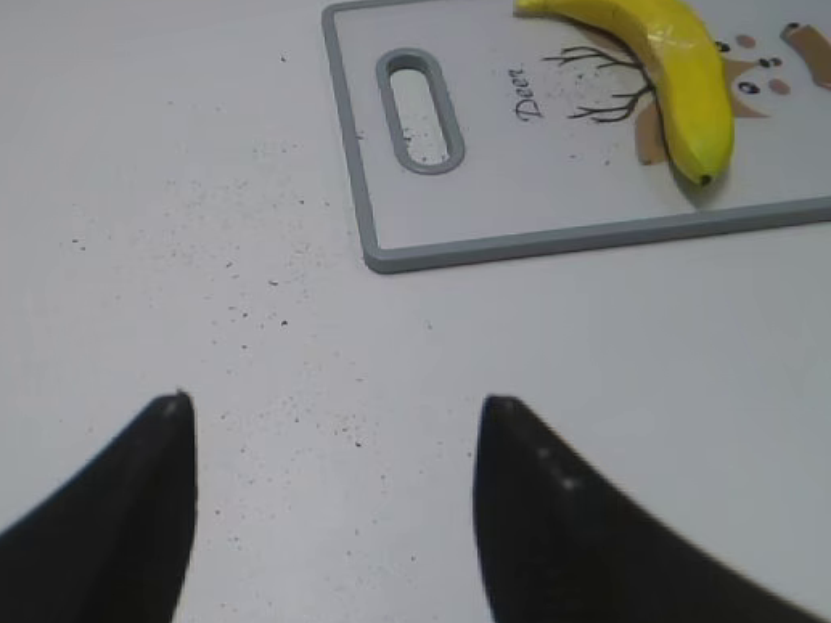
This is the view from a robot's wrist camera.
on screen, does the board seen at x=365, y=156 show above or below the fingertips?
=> The board seen at x=365, y=156 appears above the fingertips in the picture.
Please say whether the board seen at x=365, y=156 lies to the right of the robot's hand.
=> yes
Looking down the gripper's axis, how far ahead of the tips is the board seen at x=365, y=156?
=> 341 millimeters more.
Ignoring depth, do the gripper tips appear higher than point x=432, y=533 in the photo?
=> Yes.
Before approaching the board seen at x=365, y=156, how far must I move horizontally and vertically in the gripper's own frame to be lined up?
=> The gripper should go 21 millimeters to the right and 39 millimeters down.
